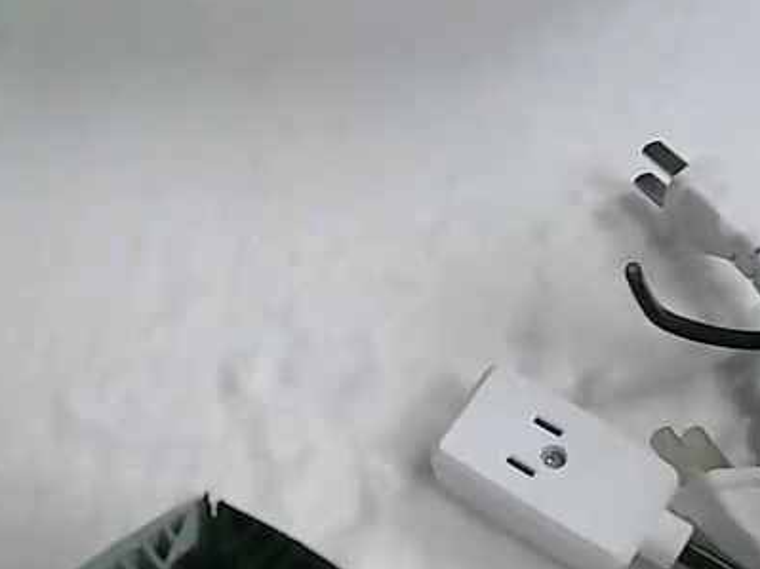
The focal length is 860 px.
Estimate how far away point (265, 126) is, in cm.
29.9
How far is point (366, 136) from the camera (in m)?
0.288
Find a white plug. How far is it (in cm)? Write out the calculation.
Position in the image: (526, 457)
Endpoints: (532, 542), (604, 423)
Apparent span = sqrt((604 - 532)^2 + (542 - 423)^2) = 139 px
Physical span: about 3.2 cm
Distance from the camera = focal length * physical span / apparent span = 860 * 3.2 / 139 = 19.8 cm
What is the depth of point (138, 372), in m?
0.254
